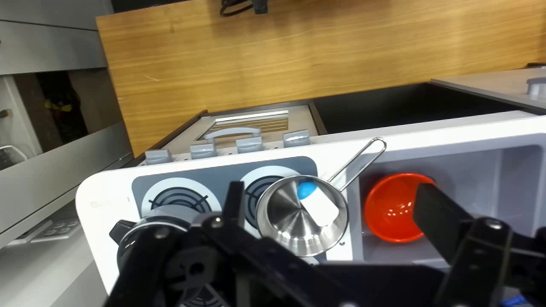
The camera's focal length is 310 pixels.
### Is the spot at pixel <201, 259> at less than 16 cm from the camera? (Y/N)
Y

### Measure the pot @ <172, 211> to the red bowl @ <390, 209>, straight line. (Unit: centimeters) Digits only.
31.3

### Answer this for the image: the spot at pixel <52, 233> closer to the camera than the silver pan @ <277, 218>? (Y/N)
N

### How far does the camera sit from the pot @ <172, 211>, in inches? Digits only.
16.1

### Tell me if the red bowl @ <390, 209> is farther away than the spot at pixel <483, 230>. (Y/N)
Y

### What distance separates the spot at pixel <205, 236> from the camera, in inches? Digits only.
4.3

